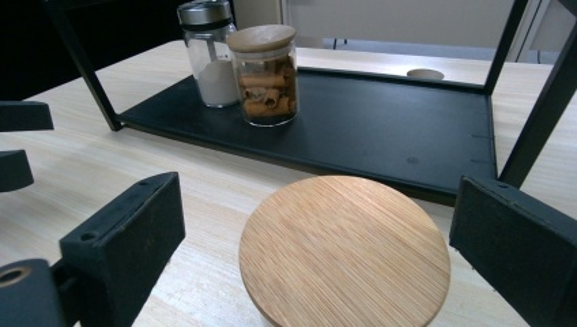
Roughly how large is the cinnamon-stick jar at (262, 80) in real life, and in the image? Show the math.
True size ≈ 10.4 cm
Edges: (260, 26), (265, 126)
Apparent size = √((265 − 260)² + (126 − 26)²) = 100 px
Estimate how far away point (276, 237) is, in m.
0.121
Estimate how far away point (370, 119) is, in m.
0.332
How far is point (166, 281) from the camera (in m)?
0.194
